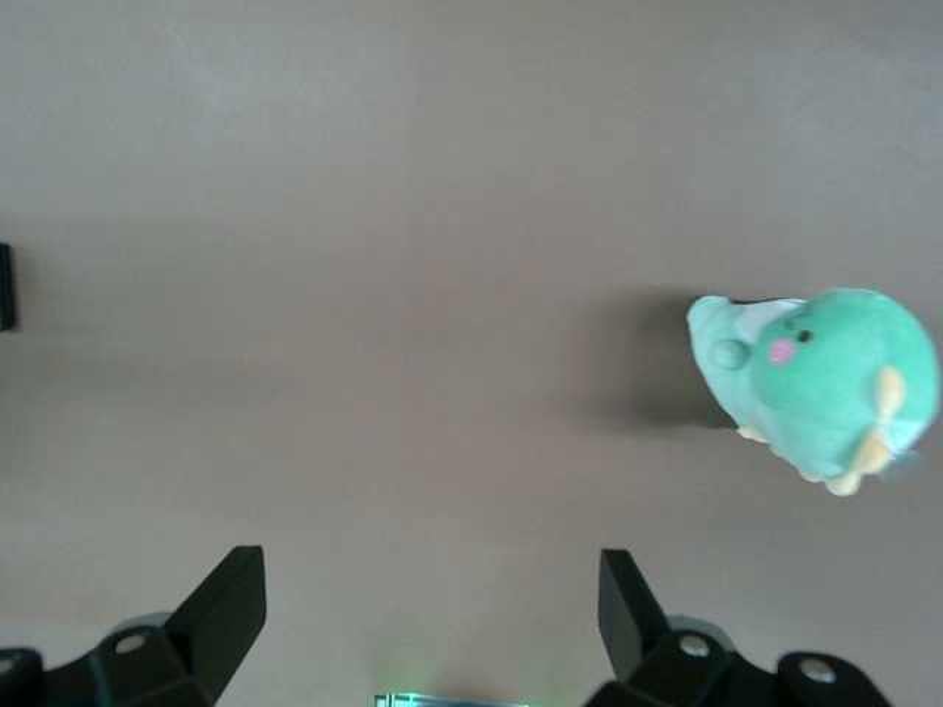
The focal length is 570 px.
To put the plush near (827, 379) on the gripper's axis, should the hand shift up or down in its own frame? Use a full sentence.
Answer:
In the gripper's frame, pointing straight at the plush near (827, 379) requires the gripper to move up.
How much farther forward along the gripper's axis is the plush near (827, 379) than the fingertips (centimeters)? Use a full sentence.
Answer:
For the fingertips to be even with the plush near (827, 379), the arm must advance 17.8 cm.
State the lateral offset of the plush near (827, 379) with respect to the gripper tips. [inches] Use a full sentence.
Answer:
The sideways correction needed to align the end effector with the plush near (827, 379) is 8.8 in to the right.
